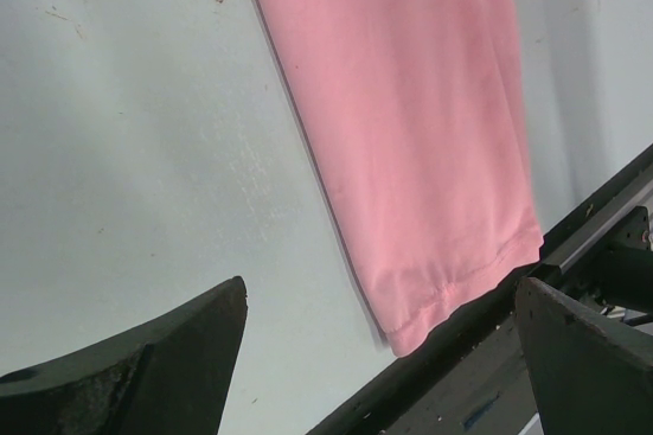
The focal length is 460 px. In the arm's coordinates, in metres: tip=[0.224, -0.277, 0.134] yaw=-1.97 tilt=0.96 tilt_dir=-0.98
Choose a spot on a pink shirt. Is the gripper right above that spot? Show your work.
Pink shirt: at (396, 37)
Where the gripper would land: (237, 244)
Offset right in the image ≈ 0.104 m
Offset up in the image ≈ 0.122 m
Image right, in the arm's axes = (cos(yaw), sin(yaw)) = (cos(-1.97), sin(-1.97)) = (-0.389, -0.921)
Image up, in the arm's axes = (-sin(yaw), cos(yaw)) = (0.921, -0.389)
Move = offset right × image right + offset up × image up = 0.104 × (-0.389, -0.921) + 0.122 × (0.921, -0.389) = (0.072, -0.143) m
Target = tip + move = (0.224, -0.277) + (0.072, -0.143) = (0.296, -0.420) m
Length of the move = √(0.072² + (-0.143)²) = 0.160 m
Lined up (within 0.02 m)? 0.160 ≥ 0.02, so no
